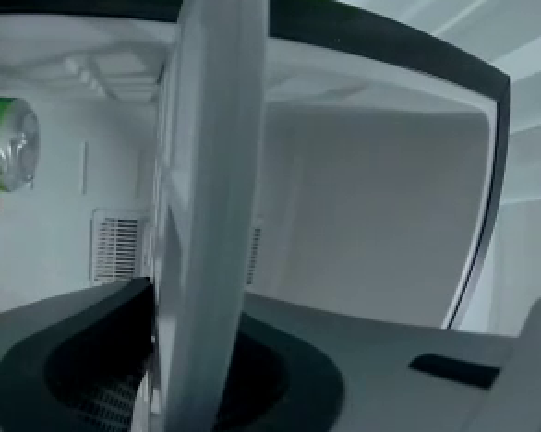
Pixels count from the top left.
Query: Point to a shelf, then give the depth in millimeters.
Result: (205, 202), 53 millimeters
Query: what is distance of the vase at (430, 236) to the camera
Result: I don't see the vase anywhere in the frame.
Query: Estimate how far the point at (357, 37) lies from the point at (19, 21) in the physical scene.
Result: That's roughly 125 millimeters.
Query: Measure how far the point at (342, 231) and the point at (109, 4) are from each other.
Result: Approximately 270 millimeters.
